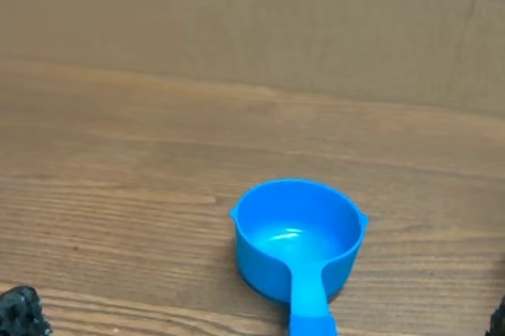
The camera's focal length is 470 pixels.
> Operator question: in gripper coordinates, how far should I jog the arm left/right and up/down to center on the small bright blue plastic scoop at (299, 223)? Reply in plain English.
Move the gripper 1.7 centimetres to the right and 14.0 centimetres down.
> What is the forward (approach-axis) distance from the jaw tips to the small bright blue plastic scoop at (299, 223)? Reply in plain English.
Close to 22.9 centimetres.
